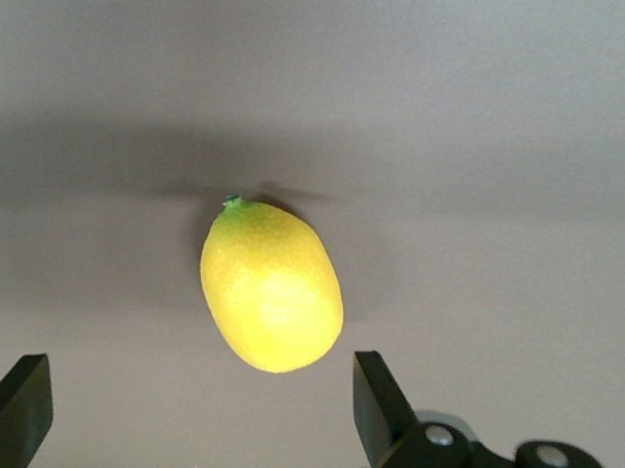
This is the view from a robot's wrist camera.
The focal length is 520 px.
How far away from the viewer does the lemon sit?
216 mm

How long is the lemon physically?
83 mm

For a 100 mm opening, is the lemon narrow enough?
yes

